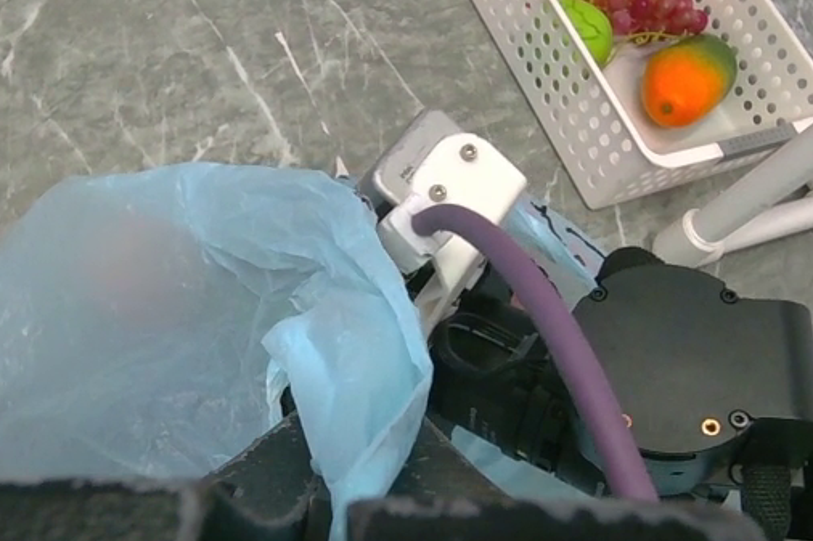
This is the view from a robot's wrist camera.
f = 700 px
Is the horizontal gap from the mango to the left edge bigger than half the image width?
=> yes
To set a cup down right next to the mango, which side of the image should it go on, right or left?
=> right
